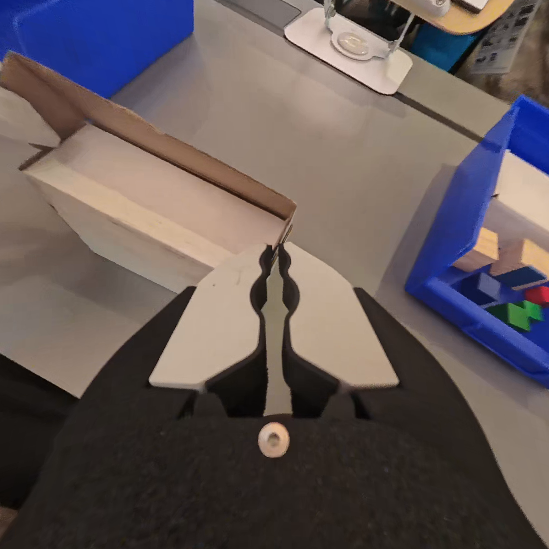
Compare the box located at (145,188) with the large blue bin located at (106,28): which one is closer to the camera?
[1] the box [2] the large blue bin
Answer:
1
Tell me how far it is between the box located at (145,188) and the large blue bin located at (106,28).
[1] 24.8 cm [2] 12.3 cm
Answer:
1
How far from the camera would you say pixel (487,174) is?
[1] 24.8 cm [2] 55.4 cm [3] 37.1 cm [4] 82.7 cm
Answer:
1
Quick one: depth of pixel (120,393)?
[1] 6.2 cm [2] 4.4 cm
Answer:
1
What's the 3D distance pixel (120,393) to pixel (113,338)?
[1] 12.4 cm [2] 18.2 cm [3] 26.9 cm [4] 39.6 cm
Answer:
2
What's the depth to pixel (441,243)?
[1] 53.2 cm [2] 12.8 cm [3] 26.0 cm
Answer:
3
